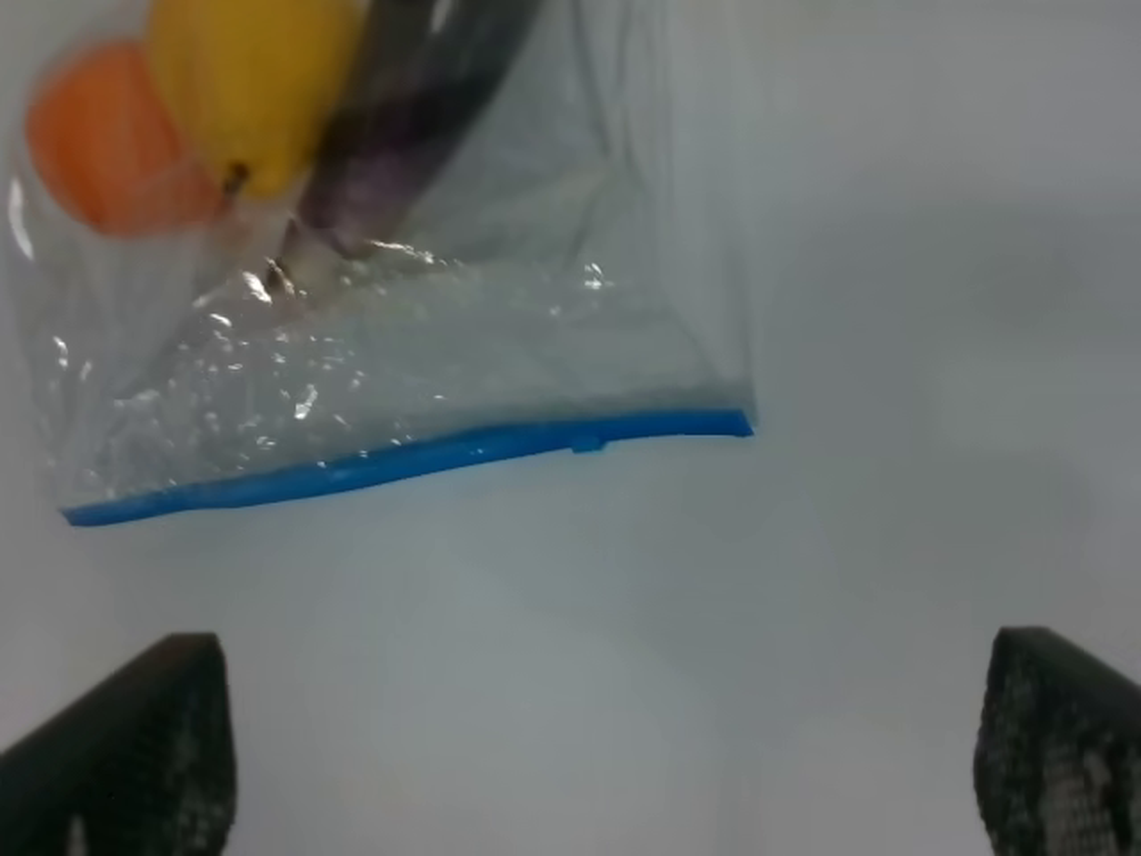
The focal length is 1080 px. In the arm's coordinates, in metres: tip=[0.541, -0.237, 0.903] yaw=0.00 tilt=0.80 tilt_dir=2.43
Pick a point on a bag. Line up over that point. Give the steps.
Bag: pixel (410, 337)
Going straight down, the gripper lands at: (990, 615)
Offset right in the image ≈ -0.188 m
Offset up in the image ≈ 0.083 m
Image right, in the arm's axes = (cos(yaw), sin(yaw)) = (cos(0.00), sin(0.00)) = (1.000, 0.000)
Image up, in the arm's axes = (-sin(yaw), cos(yaw)) = (0.000, 1.000)
Move = offset right * image right + offset up * image up = -0.188 * (1.000, 0.000) + 0.083 * (0.000, 1.000) = (-0.188, 0.083) m
New position = tip + move = (0.541, -0.237) + (-0.188, 0.083) = (0.353, -0.154) m
Length of the move = sqrt((-0.188)^2 + 0.083^2) = 0.206 m
Lined up before moving (within 0.02 m)? 0.206 >= 0.02, so no
